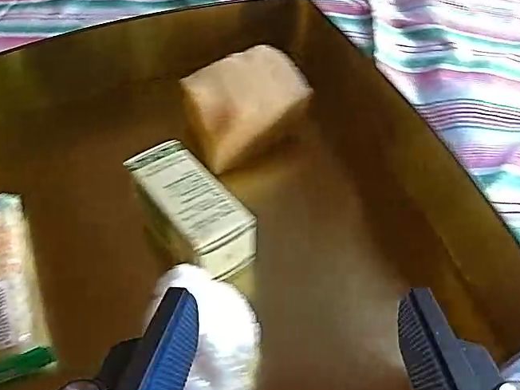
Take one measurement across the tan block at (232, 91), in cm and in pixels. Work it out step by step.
True size ≈ 6.3 cm
Edge pixels: (210, 63), (272, 143)
Size in pixels = sqrt((272 - 210)^2 + (143 - 63)^2) = 101 px
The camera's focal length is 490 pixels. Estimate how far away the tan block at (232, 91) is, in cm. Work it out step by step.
Depth = focal length * true size / size in pixels = 490 * 6.3 / 101 = 30.6 cm
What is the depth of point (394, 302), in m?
0.241
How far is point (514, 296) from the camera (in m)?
0.209
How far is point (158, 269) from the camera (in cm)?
24.2
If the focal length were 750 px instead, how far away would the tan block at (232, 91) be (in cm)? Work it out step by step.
Depth = focal length * true size / size in pixels = 750 * 6.3 / 101 = 46.8 cm
